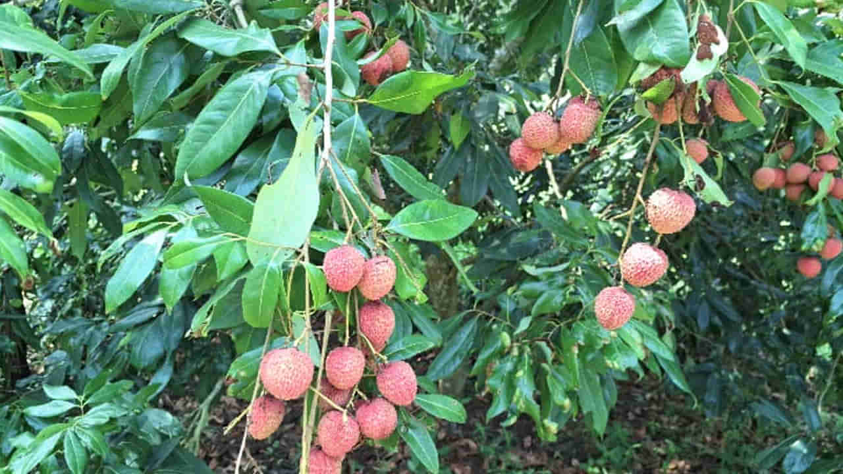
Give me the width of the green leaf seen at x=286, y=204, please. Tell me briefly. Something like 3.7 cm.
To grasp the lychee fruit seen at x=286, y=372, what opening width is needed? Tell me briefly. 3.3 cm
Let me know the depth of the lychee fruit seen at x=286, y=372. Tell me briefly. Around 60.3 cm.
